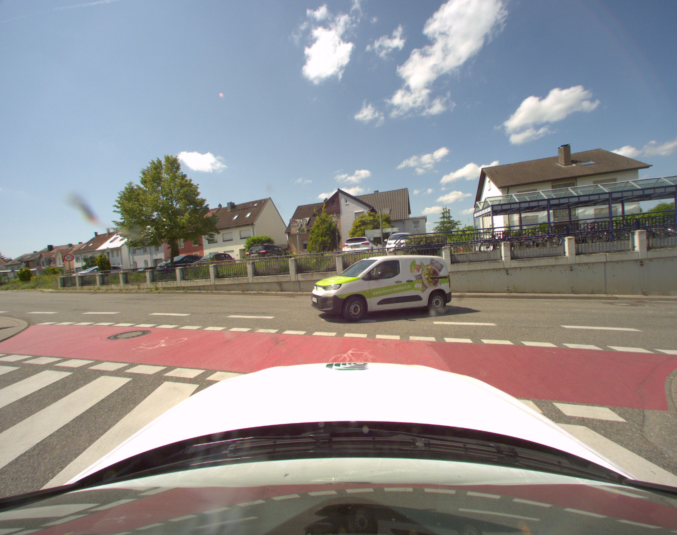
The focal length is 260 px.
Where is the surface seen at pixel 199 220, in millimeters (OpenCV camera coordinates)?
(-11379, -3848, 21218)

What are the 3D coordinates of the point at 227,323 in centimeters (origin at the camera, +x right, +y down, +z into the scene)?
(-286, 144, 668)

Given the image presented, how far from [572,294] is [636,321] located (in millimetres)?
4568

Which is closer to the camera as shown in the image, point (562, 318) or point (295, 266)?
point (562, 318)

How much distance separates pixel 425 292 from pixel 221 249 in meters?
41.7

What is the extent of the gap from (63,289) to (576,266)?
33012mm

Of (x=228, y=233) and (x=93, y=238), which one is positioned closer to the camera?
(x=228, y=233)

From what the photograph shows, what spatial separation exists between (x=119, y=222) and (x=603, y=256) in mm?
26887

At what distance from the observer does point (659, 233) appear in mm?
12518

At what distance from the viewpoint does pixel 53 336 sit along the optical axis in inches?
238

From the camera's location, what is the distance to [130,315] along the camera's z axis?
332 inches

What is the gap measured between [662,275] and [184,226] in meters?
25.4

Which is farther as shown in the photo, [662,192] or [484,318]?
[662,192]

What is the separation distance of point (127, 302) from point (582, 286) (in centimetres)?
2060

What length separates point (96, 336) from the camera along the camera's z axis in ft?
19.4

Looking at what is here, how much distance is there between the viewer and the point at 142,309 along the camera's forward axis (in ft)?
31.7

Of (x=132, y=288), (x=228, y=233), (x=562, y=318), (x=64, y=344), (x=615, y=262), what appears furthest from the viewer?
(x=228, y=233)

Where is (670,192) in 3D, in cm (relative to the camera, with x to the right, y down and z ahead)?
(1651, -369, 1238)

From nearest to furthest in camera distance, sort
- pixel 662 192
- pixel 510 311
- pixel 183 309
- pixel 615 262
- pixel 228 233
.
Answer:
pixel 510 311 < pixel 183 309 < pixel 615 262 < pixel 662 192 < pixel 228 233

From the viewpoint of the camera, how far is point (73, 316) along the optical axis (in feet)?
28.7

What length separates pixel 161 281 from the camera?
1680 cm

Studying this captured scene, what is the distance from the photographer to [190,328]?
6.41 metres

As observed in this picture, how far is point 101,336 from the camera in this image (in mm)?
5914
